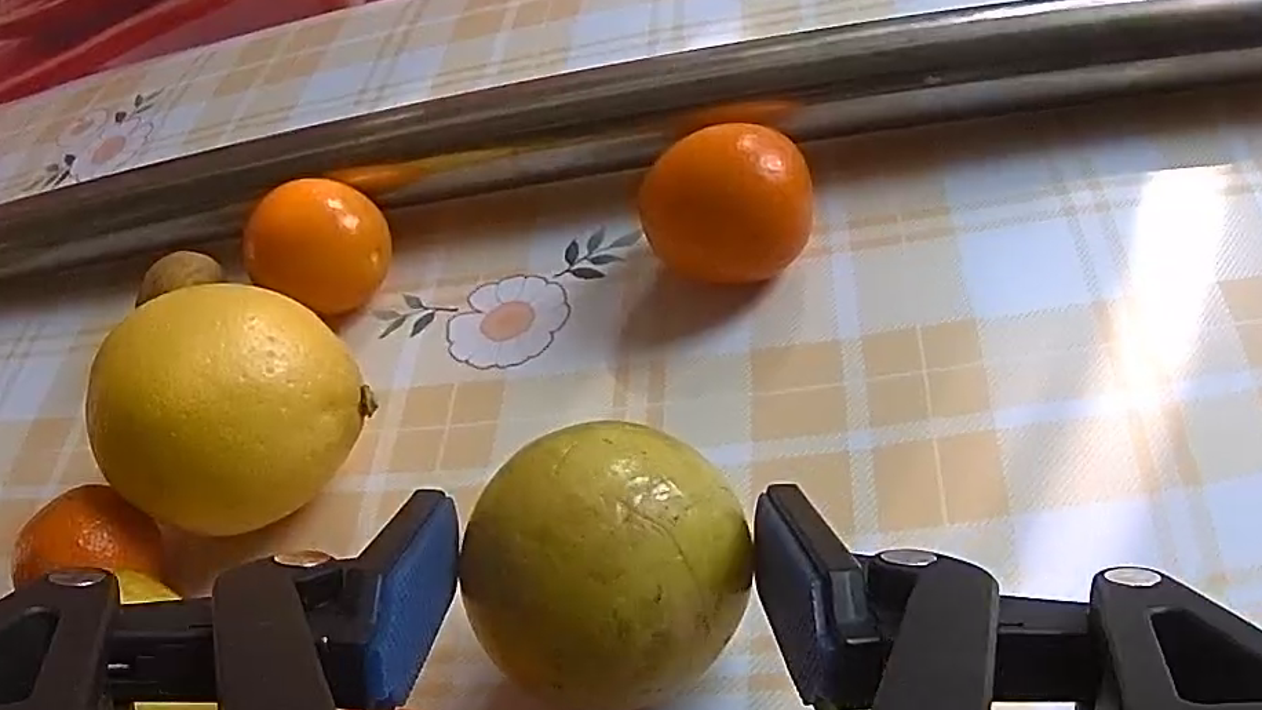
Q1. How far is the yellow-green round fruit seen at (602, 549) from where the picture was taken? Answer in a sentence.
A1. It's about 128 mm away.

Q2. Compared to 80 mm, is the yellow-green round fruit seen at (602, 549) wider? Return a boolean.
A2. False

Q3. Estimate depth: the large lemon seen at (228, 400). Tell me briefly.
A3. Roughly 193 mm from the viewpoint.

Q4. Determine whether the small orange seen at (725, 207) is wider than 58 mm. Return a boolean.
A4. False

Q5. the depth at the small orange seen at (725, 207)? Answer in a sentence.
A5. I'd say 221 mm.

